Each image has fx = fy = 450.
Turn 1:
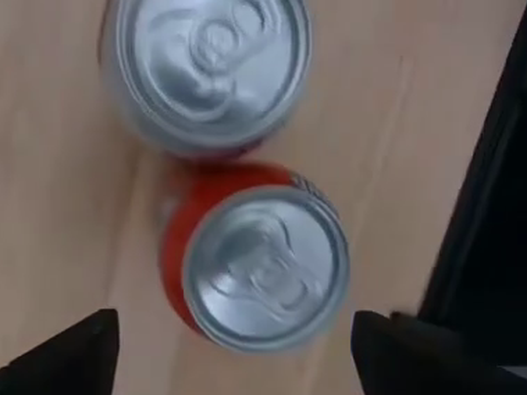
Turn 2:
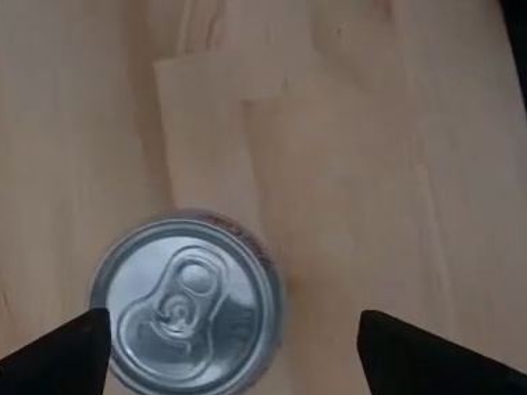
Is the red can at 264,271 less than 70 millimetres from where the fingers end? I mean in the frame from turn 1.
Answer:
yes
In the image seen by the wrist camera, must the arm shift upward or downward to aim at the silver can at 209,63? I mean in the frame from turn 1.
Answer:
up
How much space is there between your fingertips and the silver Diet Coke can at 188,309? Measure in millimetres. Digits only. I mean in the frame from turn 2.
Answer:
23
